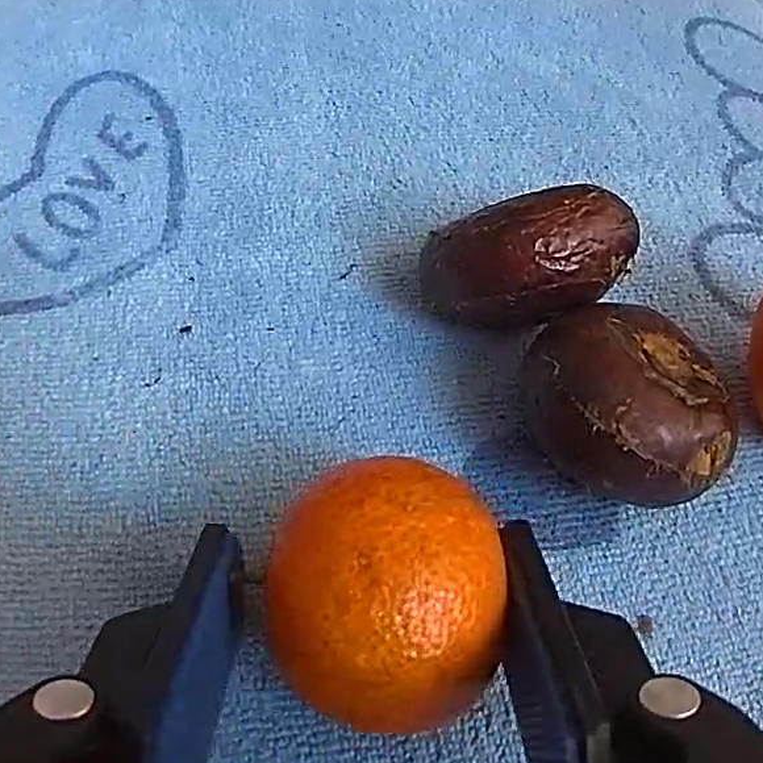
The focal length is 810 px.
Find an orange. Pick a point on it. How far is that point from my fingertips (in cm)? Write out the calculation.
Where the fingertips would meet: pixel (365, 548), depth ≈ 13.1 cm
Orange: pixel (387, 593), depth ≈ 9.8 cm
Ahead = object depth − fingertip depth = 9.8 − 13.1 = -3.3 cm
Right of the fingertips ≈ 0.3 cm
Down from the fingertips ≈ -0.3 cm
Total distance = √(ahead² + right² + down²) = √((-3.3)² + 0.3² + (-0.3)²) = 3.3 cm
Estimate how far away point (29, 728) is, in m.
0.071
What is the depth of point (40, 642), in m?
0.122
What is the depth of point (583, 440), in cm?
12.4
